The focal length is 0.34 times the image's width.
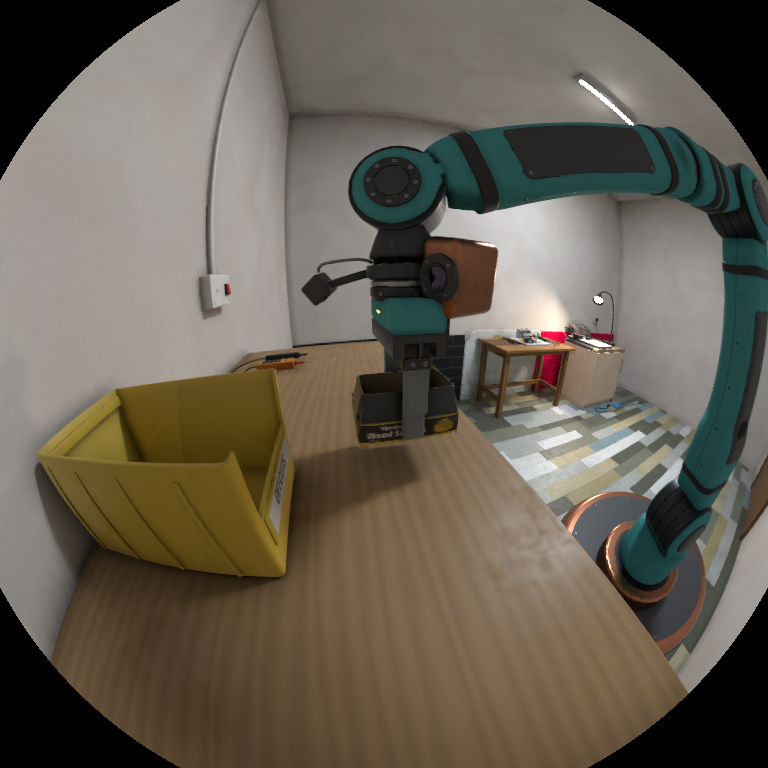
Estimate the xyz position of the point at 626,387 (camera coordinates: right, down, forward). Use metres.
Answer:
(3.056, 0.044, 2.299)

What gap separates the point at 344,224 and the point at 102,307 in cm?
168.5

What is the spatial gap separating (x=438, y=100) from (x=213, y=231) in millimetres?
1825

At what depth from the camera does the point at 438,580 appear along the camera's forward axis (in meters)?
0.159

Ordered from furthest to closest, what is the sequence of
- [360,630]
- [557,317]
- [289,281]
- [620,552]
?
[557,317] → [289,281] → [620,552] → [360,630]

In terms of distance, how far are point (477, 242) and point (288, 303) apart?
172.4 cm

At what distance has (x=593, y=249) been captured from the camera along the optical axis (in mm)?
1936

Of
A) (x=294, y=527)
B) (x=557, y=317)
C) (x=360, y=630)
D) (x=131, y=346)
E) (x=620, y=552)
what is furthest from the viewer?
(x=557, y=317)

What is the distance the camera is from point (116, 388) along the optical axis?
217 mm

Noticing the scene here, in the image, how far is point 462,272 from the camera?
18.3cm

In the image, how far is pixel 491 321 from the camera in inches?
79.70

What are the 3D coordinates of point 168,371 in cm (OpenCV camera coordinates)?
(-38.1, -2.2, 35.3)

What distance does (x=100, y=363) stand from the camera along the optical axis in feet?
0.611

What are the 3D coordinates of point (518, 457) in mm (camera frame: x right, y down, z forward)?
(848, 463, 1459)

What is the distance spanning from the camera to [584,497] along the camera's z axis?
3.450 feet

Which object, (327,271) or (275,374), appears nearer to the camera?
(275,374)

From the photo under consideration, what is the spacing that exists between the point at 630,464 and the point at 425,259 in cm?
205.7

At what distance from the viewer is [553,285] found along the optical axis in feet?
6.588

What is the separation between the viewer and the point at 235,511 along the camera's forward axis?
0.395 feet

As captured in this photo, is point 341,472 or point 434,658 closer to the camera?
point 434,658

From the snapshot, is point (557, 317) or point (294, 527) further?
point (557, 317)

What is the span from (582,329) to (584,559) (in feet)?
9.367

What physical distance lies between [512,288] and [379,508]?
88.17 inches
